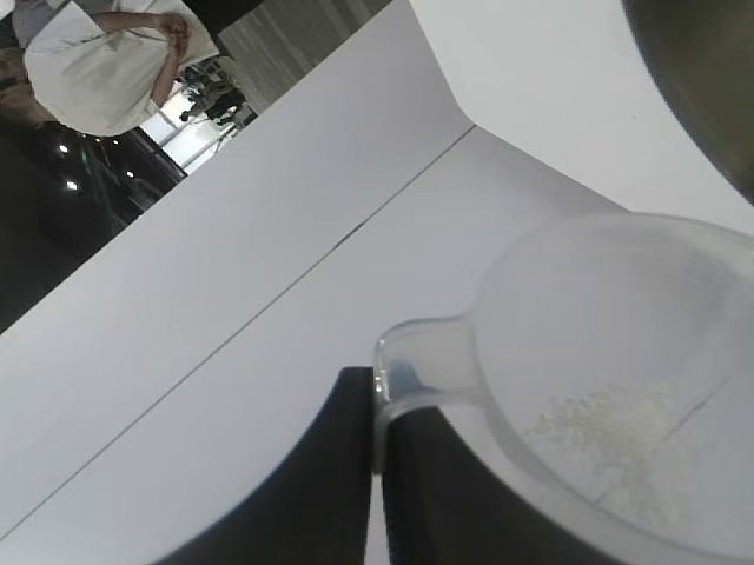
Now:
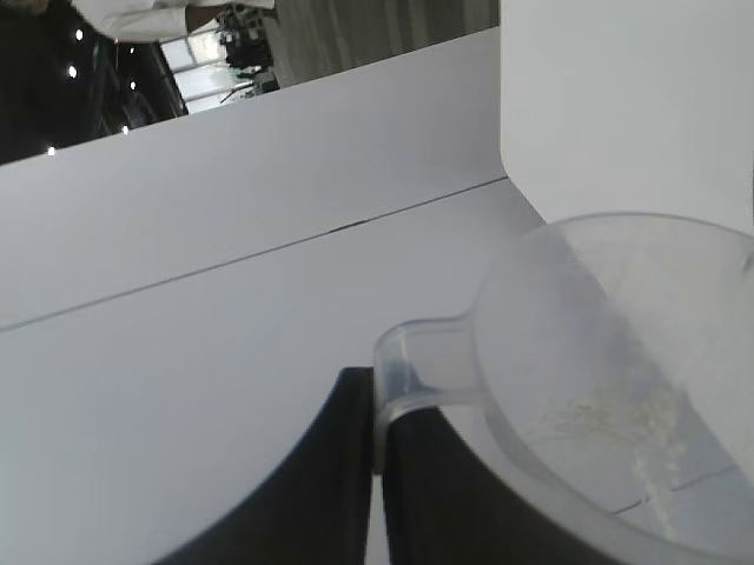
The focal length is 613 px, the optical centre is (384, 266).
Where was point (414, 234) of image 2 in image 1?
[414, 214]
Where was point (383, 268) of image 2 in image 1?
[398, 258]
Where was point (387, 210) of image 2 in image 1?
[381, 201]
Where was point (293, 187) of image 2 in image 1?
[289, 216]
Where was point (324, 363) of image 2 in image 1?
hidden
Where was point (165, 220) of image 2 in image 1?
[188, 295]
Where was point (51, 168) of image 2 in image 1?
[73, 290]
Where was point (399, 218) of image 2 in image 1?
[395, 204]
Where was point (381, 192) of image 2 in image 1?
[369, 186]
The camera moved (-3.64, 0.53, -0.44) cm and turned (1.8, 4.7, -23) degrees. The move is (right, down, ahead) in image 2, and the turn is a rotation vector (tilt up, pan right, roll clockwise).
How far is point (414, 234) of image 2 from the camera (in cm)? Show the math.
Match in image 1: (414, 214)
Lens distortion: small
Corrected for the turn = (414, 214) rotated by (-1.8, -4.7, 23) degrees = (379, 239)
Shift in x = 379 − 414 = -35 px
Pixels from centre = 379 − 384 = -5 px
Depth = (focal length × move right − pixels from centre × move ahead) / shift = (613 × (-3.64) − (-5) × (-0.44)) / (-35) = (-2231.32 − 2.2) / (-35) = -2233.52 / (-35) = 63.8 cm
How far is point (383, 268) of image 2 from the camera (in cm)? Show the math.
Match in image 1: (398, 258)
Lens distortion: small
Corrected for the turn = (398, 258) rotated by (-1.8, -4.7, 23) degrees = (347, 273)
Shift in x = 347 − 383 = -36 px
Pixels from centre = 347 − 384 = -37 px
Depth = (focal length × move right − pixels from centre × move ahead) / shift = (613 × (-3.64) − (-37) × (-0.44)) / (-36) = (-2231.32 − 16.28) / (-36) = -2247.6 / (-36) = 62.4 cm
